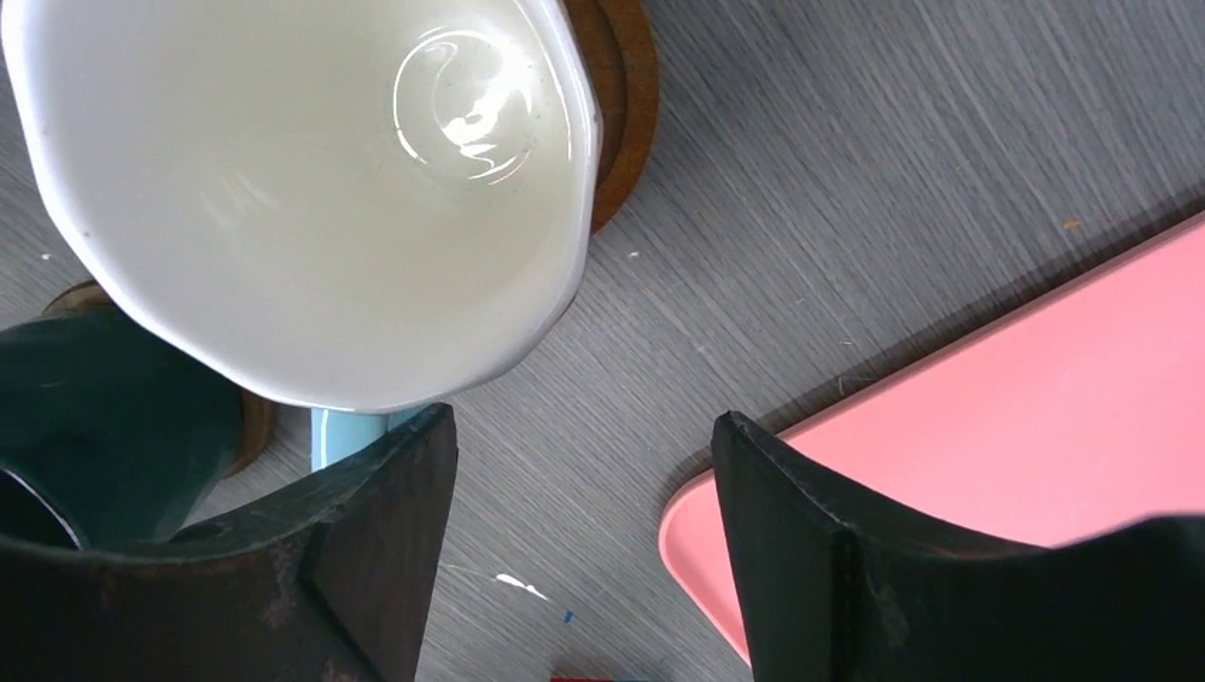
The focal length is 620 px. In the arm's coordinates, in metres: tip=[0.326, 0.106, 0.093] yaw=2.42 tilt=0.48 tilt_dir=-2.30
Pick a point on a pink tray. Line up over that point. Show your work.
Pink tray: at (1052, 408)
Spot straight below the gripper: (584, 311)
Offset right in the image: about 0.180 m
Offset up in the image: about -0.037 m
Image right, in the arm's axes = (cos(yaw), sin(yaw)) = (cos(2.42), sin(2.42)) = (-0.751, 0.661)
Image up, in the arm's axes = (-sin(yaw), cos(yaw)) = (-0.661, -0.751)
Move = offset right * image right + offset up * image up = 0.180 * (-0.751, 0.661) + (-0.037) * (-0.661, -0.751) = (-0.111, 0.147) m
New position = tip + move = (0.326, 0.106) + (-0.111, 0.147) = (0.215, 0.253) m
Length of the move = sqrt((-0.111)^2 + 0.147^2) = 0.184 m
Lined up before moving (within 0.02 m)? 0.184 >= 0.02, so no
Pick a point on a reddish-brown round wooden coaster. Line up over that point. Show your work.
Reddish-brown round wooden coaster: at (613, 31)
Spot straight below the gripper: (584, 311)
Offset right in the image: about 0.009 m
Offset up in the image: about 0.090 m
Image right, in the arm's axes = (cos(yaw), sin(yaw)) = (cos(2.42), sin(2.42)) = (-0.751, 0.661)
Image up, in the arm's axes = (-sin(yaw), cos(yaw)) = (-0.661, -0.751)
Move = offset right * image right + offset up * image up = 0.009 * (-0.751, 0.661) + 0.090 * (-0.661, -0.751) = (-0.066, -0.062) m
New position = tip + move = (0.326, 0.106) + (-0.066, -0.062) = (0.260, 0.044) m
Length of the move = sqrt((-0.066)^2 + (-0.062)^2) = 0.091 m
Lined up before moving (within 0.02 m)? 0.091 >= 0.02, so no
